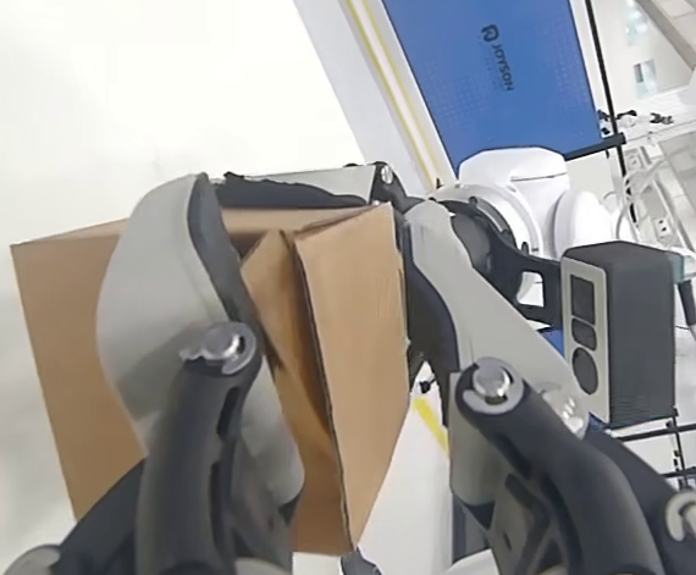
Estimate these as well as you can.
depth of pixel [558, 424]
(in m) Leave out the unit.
0.078

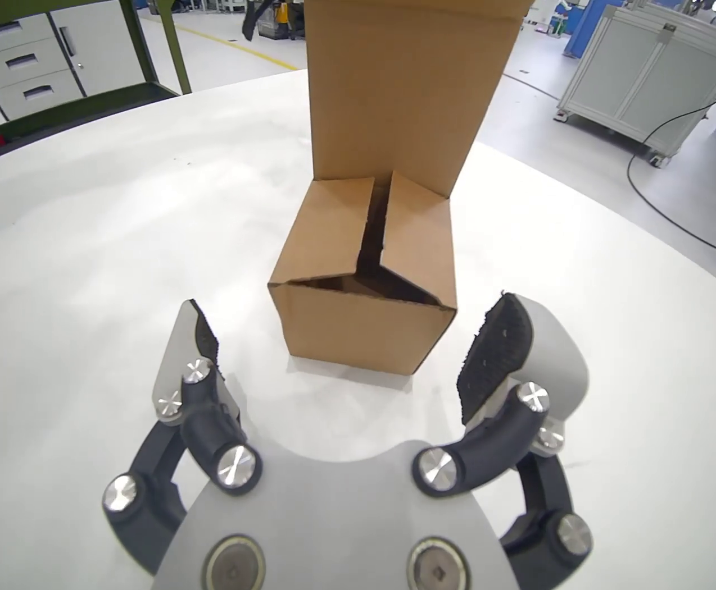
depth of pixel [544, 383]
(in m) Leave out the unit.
0.074

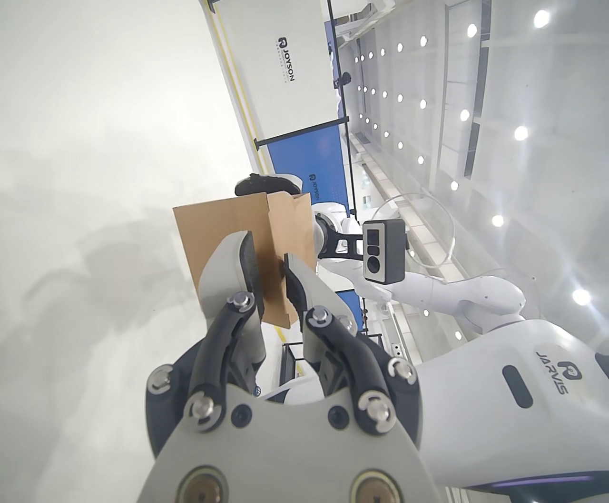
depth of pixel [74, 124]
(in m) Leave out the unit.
0.160

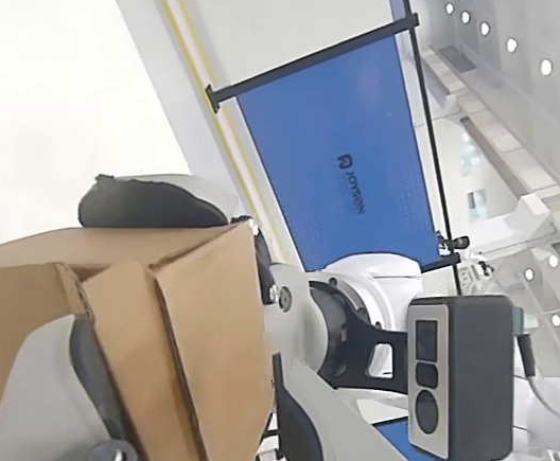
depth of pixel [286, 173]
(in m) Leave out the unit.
3.261

